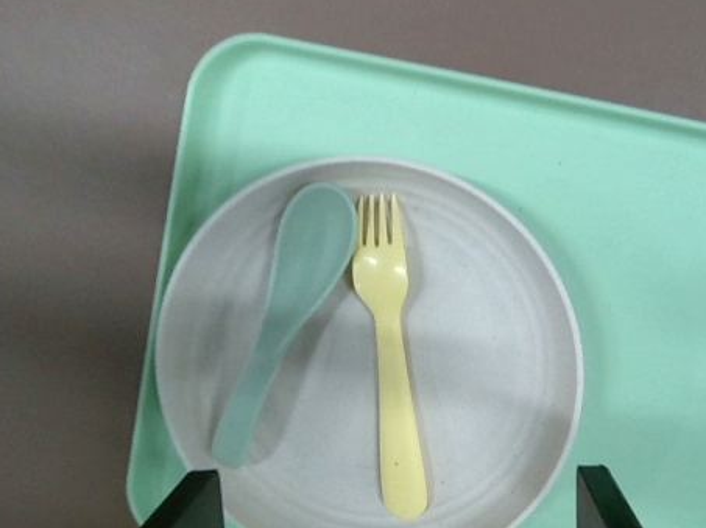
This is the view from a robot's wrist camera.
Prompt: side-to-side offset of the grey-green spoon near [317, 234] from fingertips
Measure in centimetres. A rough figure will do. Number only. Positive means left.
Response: 5

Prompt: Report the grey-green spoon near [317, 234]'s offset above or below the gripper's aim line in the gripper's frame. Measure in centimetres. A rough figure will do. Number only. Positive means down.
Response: -6

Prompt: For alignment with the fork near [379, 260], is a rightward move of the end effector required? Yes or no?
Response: No

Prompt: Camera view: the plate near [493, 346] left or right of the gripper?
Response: right

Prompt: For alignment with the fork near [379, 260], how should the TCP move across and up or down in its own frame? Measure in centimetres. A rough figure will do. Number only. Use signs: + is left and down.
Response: 2, -4

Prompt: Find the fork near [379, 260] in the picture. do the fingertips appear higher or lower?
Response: Lower

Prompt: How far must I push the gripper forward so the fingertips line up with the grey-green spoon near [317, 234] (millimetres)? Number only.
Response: 128

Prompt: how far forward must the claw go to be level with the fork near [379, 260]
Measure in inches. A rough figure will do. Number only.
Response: 5

